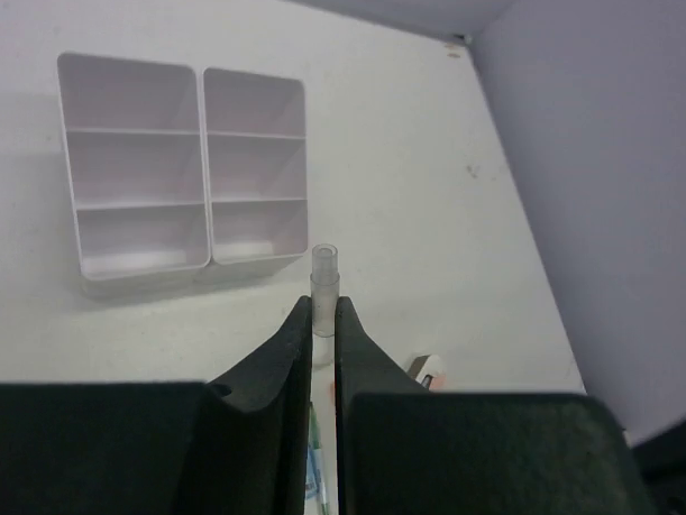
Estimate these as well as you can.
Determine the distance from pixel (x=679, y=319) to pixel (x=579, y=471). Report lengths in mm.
Roughly 715 mm.

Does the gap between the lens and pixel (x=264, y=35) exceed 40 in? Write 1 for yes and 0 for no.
0

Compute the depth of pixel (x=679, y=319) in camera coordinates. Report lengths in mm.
That's 592 mm.

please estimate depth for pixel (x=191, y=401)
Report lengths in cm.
I'd estimate 3.9 cm.

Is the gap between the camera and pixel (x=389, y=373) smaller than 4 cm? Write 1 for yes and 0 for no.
0

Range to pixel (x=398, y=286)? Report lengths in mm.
Approximately 541 mm.

